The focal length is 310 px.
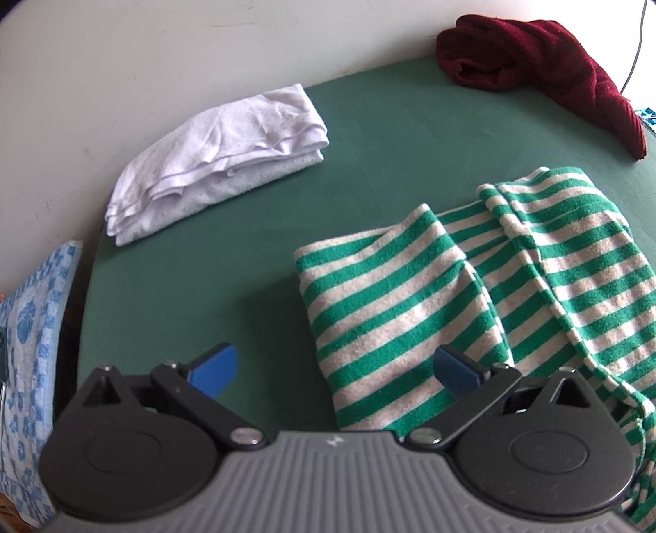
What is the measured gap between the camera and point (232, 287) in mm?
220

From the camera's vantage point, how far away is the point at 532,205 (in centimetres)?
18.8

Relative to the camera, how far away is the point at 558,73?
249mm

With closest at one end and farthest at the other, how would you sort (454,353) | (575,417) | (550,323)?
(575,417) → (454,353) → (550,323)

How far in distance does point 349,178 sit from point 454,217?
96 millimetres

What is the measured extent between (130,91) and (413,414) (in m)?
0.482

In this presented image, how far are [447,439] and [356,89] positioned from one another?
402mm

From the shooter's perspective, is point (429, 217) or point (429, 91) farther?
point (429, 91)

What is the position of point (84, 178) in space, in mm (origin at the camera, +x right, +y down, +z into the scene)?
(-413, -157, 351)

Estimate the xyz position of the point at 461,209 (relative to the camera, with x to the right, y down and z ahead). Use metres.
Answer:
(0.093, -0.049, 0.214)

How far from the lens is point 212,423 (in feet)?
0.209

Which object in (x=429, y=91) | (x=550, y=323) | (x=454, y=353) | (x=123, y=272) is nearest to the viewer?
(x=454, y=353)

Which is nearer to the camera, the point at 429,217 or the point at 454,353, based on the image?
the point at 454,353

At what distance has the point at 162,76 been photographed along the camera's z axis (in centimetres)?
29.7

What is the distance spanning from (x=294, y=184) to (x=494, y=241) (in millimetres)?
174

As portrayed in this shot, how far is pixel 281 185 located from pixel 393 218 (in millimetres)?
111

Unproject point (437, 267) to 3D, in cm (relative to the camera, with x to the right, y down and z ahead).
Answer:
(5.7, -0.5, 17.2)

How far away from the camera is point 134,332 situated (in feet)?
0.710

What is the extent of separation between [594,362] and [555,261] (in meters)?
0.071

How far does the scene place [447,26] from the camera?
1.123ft

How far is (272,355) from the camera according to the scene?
0.186 meters

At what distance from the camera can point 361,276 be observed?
179mm

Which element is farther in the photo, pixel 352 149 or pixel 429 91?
pixel 429 91
